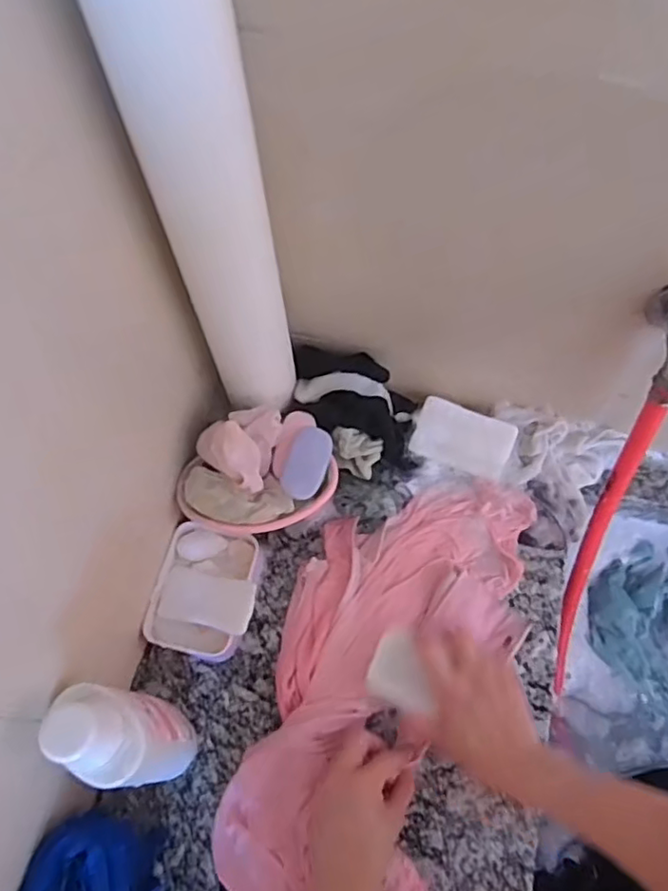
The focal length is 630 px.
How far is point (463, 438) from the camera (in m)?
0.65
